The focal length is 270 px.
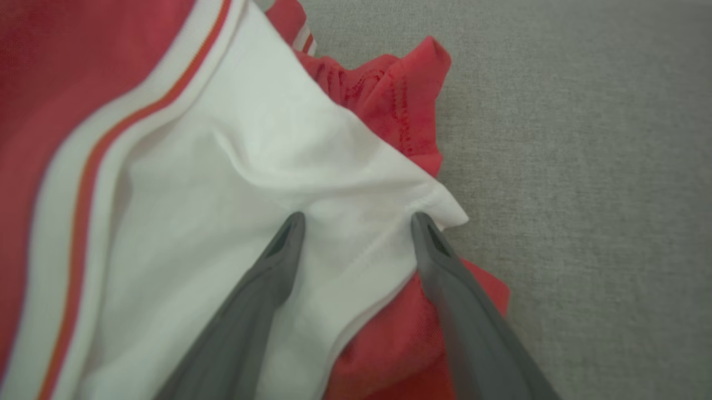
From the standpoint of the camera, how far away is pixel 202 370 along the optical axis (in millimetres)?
54

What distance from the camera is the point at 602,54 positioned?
12.9cm

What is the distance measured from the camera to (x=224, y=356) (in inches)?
2.26

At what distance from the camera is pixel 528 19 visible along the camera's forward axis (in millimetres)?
140

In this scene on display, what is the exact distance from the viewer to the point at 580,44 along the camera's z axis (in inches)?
5.21

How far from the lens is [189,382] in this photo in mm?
51

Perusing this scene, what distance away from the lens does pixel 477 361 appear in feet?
0.194

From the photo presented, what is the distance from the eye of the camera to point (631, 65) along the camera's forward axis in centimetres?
12.6

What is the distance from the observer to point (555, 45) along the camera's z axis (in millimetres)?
133
